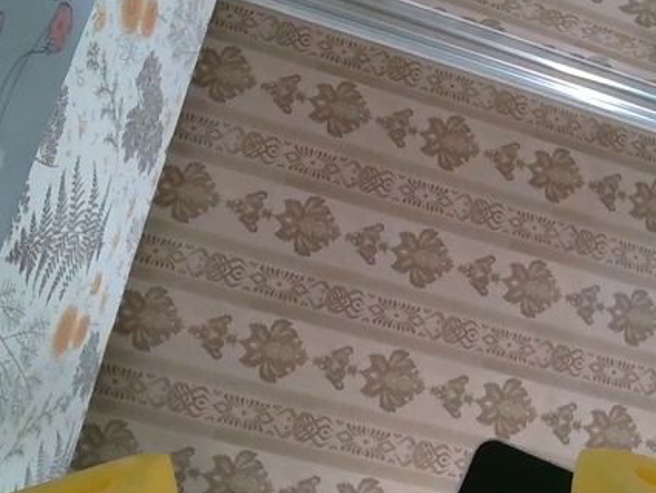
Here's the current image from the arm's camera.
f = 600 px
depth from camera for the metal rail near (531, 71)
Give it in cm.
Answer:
70.9cm
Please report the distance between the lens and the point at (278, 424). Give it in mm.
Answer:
636mm
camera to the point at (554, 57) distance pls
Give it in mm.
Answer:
694mm
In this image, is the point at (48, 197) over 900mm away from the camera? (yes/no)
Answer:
no
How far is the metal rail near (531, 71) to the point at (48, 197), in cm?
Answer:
56.4cm
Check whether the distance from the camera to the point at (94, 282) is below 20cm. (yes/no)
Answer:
no
